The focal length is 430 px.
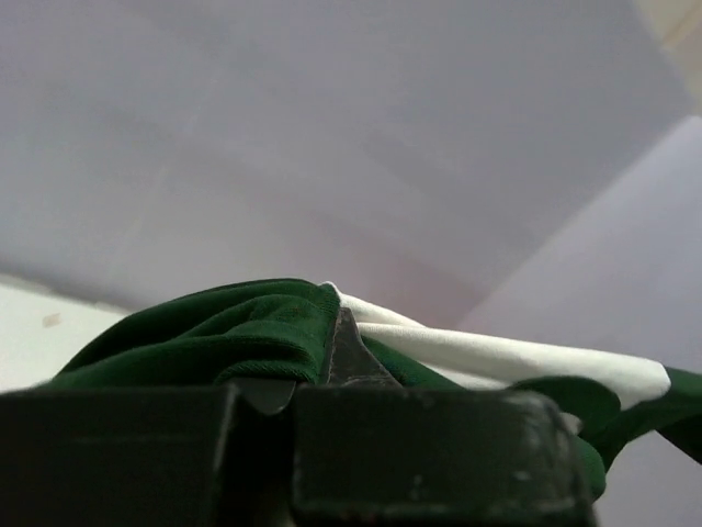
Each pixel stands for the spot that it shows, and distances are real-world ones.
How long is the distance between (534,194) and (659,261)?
0.874ft

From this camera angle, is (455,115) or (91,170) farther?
(455,115)

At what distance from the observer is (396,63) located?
66.1 cm

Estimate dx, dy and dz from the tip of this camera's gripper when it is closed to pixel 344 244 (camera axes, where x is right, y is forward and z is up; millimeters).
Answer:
(10, 736, 64)

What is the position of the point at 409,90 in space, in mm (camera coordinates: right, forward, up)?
(109, 697, 287)

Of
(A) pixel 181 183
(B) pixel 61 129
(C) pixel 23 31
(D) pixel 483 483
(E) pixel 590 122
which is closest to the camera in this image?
(D) pixel 483 483

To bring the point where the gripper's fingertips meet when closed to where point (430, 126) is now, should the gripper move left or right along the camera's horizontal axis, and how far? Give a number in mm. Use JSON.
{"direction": "right", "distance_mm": 159}

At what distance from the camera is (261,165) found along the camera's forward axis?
727 mm

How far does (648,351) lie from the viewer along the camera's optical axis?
31.30 inches

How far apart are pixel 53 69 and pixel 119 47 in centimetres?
9.2

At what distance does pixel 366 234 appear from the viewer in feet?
2.890

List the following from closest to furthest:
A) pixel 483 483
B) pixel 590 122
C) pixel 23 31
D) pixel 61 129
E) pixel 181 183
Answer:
pixel 483 483
pixel 23 31
pixel 61 129
pixel 181 183
pixel 590 122

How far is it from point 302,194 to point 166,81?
28.3 centimetres

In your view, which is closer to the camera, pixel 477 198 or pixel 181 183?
pixel 181 183

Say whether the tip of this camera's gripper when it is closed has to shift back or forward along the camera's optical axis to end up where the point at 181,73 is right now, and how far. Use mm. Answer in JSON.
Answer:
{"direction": "forward", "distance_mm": 454}

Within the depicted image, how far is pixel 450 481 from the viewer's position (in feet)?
0.099

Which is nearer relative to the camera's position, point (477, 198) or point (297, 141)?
point (297, 141)

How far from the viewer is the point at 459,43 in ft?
2.166

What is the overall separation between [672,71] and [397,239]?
59.6 cm

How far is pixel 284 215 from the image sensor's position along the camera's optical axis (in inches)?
31.69

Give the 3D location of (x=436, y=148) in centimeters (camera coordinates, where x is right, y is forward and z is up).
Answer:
(17.0, 78.4, 21.6)

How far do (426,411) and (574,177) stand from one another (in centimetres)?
101.8

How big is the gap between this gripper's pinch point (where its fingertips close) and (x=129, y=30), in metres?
0.587

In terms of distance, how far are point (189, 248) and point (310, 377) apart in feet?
2.535

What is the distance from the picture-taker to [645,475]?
0.739m

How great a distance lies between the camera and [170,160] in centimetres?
68.4

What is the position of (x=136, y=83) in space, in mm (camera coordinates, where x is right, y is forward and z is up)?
(-290, 600, 258)
